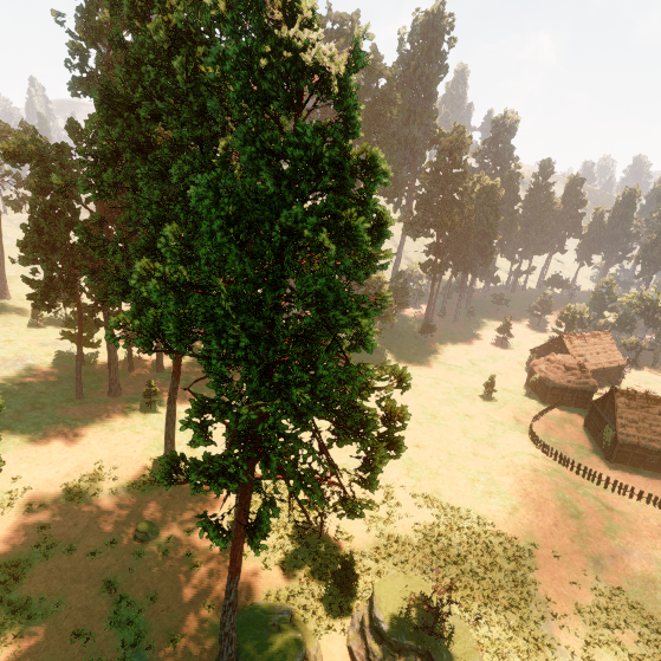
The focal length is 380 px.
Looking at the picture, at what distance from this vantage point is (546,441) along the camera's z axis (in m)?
48.8

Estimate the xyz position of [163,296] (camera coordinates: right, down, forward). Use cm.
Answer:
(-484, -100, 1076)

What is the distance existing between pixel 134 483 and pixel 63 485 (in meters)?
5.11

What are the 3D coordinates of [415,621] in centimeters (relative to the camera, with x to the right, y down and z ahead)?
(487, 1676, 2222)

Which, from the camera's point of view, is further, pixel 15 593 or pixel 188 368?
pixel 188 368

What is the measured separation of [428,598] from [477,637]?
4.59m

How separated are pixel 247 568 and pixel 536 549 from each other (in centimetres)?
2288

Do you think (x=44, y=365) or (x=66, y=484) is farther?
(x=44, y=365)

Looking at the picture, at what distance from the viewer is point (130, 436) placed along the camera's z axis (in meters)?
36.5

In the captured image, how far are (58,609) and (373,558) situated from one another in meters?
20.1

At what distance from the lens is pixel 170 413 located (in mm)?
31558

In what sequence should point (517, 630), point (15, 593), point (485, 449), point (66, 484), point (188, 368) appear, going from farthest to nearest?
point (188, 368), point (485, 449), point (66, 484), point (517, 630), point (15, 593)

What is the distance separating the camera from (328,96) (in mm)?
10882

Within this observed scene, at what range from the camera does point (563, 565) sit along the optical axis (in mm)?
29937

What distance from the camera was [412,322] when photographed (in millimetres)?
79799

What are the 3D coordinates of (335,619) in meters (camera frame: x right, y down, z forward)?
(0.26, 18.12, 24.02)

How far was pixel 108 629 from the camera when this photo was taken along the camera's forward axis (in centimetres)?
2108

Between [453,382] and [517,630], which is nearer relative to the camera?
[517,630]

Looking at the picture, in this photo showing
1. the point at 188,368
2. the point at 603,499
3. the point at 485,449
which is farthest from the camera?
the point at 188,368

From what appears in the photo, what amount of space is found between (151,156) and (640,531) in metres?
45.8

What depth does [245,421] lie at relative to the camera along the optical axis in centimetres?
922

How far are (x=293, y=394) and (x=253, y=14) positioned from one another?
964cm

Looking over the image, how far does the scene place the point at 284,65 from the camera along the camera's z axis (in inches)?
402
